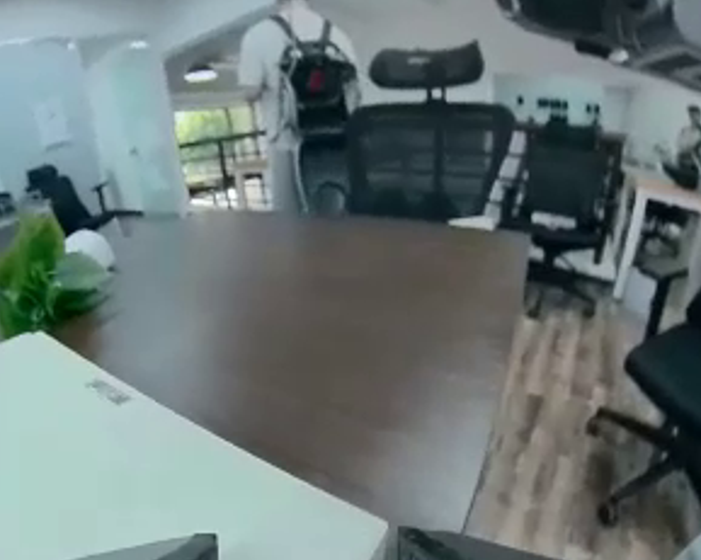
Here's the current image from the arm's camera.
What depth does the camera see the spot at pixel (x=415, y=372) at in cm? Roughly is fine. Don't use digits. twenty-eight centimetres
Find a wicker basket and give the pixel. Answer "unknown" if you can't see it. unknown
Where in the image can you see the small green plant? Answer "unknown" if you can't see it. (x=37, y=275)
